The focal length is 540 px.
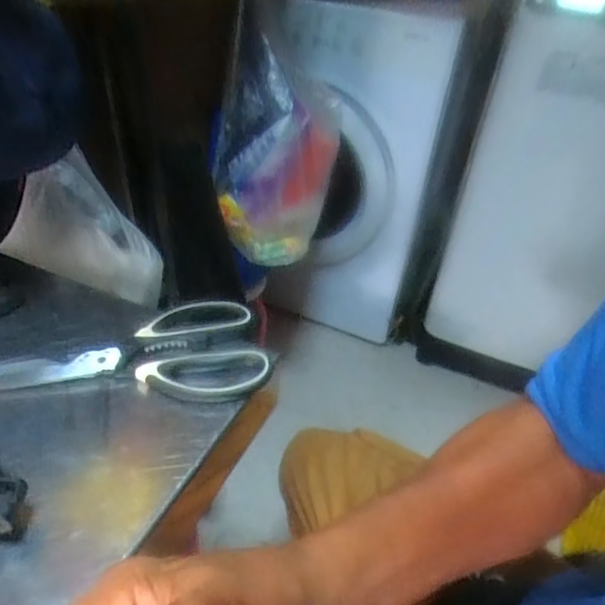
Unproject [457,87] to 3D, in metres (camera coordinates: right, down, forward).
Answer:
(0.337, -0.468, 1.205)

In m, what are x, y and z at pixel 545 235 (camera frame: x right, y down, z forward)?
(0.522, -0.141, 1.173)

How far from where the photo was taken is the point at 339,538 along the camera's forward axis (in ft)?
0.813

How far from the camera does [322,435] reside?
2.092 ft

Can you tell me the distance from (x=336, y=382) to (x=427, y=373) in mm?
237

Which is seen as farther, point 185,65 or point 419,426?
point 419,426

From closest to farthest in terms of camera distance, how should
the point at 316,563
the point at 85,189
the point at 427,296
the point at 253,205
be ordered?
the point at 316,563, the point at 85,189, the point at 253,205, the point at 427,296

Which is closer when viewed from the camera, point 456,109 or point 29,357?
point 29,357

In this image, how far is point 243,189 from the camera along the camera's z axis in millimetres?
870

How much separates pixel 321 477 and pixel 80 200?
38.1 cm

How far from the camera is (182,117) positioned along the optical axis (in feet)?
3.088

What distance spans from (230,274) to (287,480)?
1.801 ft

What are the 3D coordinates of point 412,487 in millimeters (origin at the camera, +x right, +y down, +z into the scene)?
(60, 101, 290)

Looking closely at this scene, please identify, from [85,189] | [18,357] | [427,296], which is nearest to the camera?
[18,357]

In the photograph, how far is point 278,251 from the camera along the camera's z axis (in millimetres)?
896

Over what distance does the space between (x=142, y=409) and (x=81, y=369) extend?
5.4cm

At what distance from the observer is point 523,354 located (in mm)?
1318

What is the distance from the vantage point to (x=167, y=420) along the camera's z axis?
1.078 ft

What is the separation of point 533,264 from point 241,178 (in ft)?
2.353

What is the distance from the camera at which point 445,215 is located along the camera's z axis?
1.478 meters

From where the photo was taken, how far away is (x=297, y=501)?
58.6 cm

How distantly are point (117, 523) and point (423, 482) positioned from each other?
0.539 ft

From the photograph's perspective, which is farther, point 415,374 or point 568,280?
point 415,374
